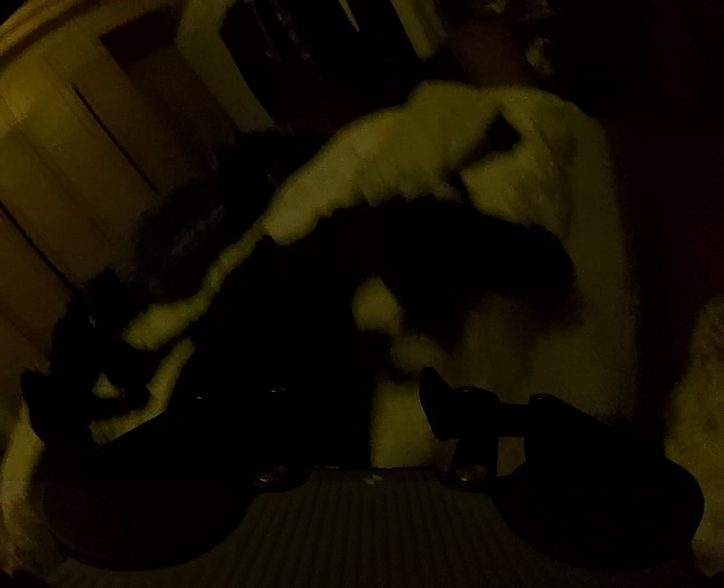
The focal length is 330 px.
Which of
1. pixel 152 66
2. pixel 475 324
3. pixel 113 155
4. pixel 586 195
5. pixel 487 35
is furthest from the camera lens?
pixel 152 66

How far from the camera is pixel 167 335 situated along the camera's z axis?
60.8 cm

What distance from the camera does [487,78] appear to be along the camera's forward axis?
1.119m

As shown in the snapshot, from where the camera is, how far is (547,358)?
0.866ft

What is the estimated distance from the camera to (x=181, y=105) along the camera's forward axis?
2.041 m

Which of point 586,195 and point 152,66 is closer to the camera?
point 586,195

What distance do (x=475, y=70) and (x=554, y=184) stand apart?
1.105 metres

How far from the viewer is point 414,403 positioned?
0.833 feet

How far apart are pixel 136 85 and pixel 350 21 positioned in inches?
64.78

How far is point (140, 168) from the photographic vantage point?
1.548m

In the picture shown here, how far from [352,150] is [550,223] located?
17.95 inches

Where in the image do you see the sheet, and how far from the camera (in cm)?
(453,149), 39.8 cm

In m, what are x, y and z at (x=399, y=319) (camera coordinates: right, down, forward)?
(0.023, 0.020, 0.262)

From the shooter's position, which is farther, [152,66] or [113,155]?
[152,66]

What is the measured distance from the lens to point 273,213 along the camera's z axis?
0.635 metres

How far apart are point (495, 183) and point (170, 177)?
201.4cm

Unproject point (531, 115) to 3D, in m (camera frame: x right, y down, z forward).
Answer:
(0.245, -0.269, 0.421)

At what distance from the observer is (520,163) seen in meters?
0.375
